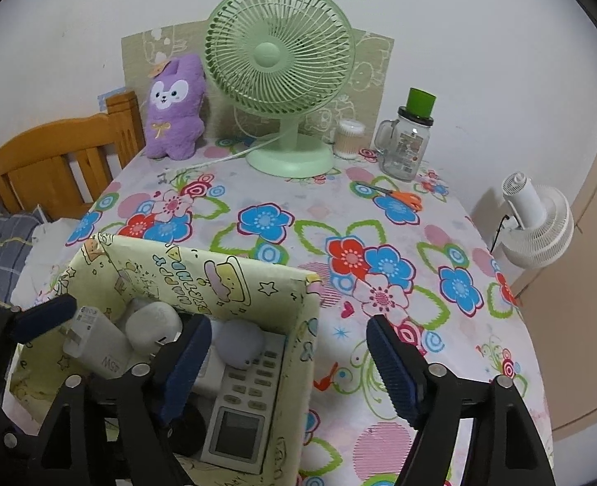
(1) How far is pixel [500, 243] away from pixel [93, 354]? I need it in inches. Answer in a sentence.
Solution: Going straight from pixel [500, 243] to pixel [93, 354] covers 35.4 inches.
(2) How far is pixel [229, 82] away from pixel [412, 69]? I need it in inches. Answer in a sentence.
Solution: Going straight from pixel [229, 82] to pixel [412, 69] covers 16.0 inches.
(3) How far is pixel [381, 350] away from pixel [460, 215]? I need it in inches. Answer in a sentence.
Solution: Going straight from pixel [381, 350] to pixel [460, 215] covers 17.3 inches.
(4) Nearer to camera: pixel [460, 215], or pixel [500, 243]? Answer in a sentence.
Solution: Measured from the camera, the closer of pixel [460, 215] and pixel [500, 243] is pixel [460, 215].
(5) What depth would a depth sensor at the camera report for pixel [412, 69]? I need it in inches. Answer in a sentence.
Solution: Pixel [412, 69] sits 16.8 inches from the camera.
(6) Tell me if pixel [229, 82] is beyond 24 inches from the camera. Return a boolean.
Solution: False
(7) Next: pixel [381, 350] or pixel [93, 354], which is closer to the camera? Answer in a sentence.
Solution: Comparing pixel [381, 350] and pixel [93, 354], the smaller distance from the camera belongs to pixel [381, 350].
